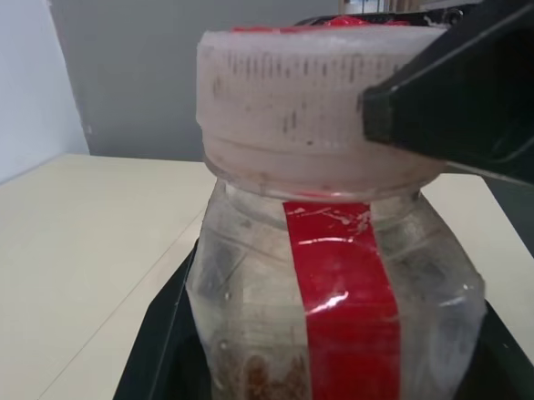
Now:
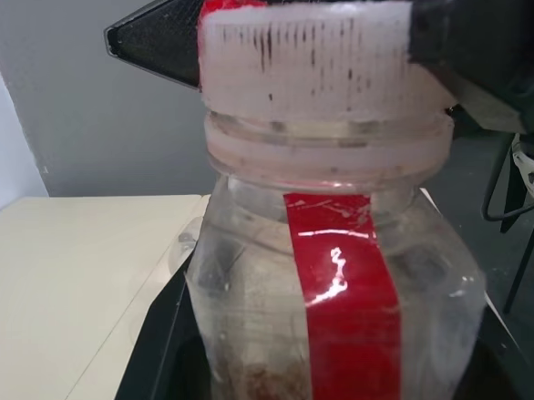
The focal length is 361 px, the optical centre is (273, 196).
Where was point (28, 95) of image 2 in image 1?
[78, 51]
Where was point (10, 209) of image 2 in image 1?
[51, 162]
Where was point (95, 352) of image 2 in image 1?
[113, 304]
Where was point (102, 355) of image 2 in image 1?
[120, 308]
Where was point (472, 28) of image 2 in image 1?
on the gripper
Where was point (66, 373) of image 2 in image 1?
[82, 321]
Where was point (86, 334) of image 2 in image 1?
[106, 286]
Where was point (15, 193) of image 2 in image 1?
[57, 148]
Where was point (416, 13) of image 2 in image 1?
on the gripper
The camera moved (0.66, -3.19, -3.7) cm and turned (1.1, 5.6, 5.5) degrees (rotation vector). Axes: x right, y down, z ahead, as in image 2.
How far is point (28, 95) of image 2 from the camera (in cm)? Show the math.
Match in image 1: (78, 51)
Lens distortion: small
Without the rotation = (78, 51) rotated by (-1.1, -5.6, -5.5) degrees = (18, 72)
Parallax in y = 72 − 95 = -23 px
Pixels from centre = 72 − 196 = -124 px
Depth = (focal length × move down − pixels from centre × move ahead) / parallax = (361 × (-3.19) − (-124) × (-3.7)) / (-23) = (-1151.59 − 458.8) / (-23) = -1610.39 / (-23) = 70.0 cm
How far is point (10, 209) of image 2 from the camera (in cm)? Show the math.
Match in image 1: (51, 162)
Lens distortion: too large to triangulate
Depth by eye ≈ 67.9 cm
